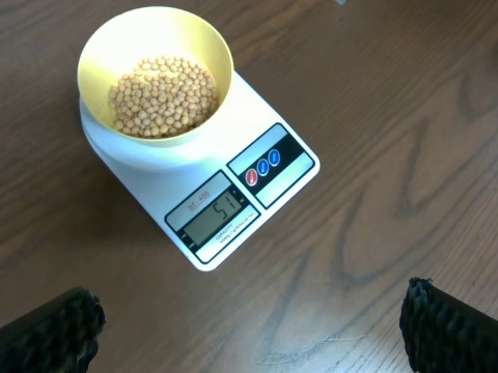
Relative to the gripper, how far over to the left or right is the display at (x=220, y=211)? left: 2.9 centimeters
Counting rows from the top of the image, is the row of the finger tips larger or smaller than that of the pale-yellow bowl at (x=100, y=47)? larger
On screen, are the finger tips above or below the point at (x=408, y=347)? above
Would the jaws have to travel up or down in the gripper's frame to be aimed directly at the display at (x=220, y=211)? down
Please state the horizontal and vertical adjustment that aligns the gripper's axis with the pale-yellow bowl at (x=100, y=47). left: 12.3 centimeters; up: 5.5 centimeters
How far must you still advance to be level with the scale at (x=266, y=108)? 25.8 centimeters
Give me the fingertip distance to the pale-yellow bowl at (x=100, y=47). 25.7 centimeters
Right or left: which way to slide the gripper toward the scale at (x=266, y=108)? right
